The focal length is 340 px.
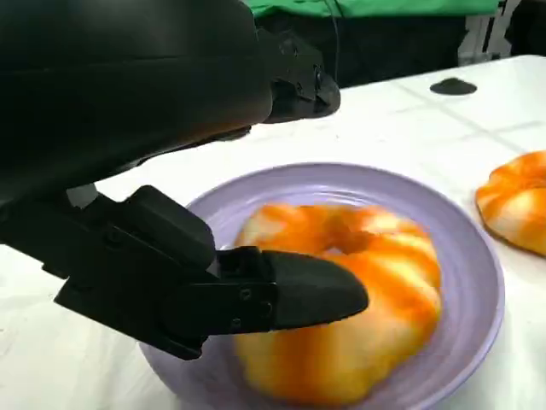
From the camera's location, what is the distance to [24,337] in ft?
0.666

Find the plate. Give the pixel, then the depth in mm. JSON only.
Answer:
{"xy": [478, 283], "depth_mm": 182}

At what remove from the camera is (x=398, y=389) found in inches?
5.79

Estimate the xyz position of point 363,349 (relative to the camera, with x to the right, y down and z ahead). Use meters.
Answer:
(0.036, 0.061, 0.142)

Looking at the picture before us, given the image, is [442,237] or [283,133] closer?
[442,237]

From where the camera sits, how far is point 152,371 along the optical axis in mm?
178

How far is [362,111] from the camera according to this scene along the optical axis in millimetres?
446

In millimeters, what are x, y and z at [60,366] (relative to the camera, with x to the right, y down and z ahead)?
(-122, 90, 186)

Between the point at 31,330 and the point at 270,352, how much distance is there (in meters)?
0.162

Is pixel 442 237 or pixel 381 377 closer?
pixel 381 377

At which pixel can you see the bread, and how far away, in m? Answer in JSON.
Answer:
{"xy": [386, 326], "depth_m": 0.147}

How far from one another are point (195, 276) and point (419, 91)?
1.605 feet

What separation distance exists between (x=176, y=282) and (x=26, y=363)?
0.167 meters

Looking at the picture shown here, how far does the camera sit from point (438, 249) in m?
0.215

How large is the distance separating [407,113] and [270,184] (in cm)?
24.5

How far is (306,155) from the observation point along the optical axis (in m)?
0.360

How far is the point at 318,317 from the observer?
10.7cm

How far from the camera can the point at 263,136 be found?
1.350 feet

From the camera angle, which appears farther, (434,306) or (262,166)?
(262,166)
